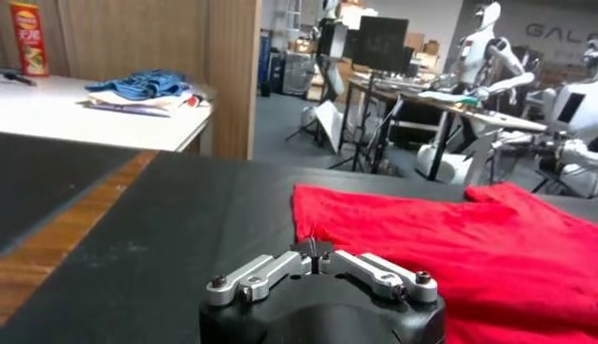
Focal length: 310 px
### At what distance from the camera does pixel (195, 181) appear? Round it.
Approximately 0.45m.

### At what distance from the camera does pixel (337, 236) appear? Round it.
Approximately 0.36m.

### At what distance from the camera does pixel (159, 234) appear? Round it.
Approximately 0.33m.

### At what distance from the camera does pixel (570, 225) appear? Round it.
Approximately 0.47m.

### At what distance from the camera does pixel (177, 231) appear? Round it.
Approximately 0.34m.

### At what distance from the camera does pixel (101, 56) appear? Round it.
Approximately 1.14m.

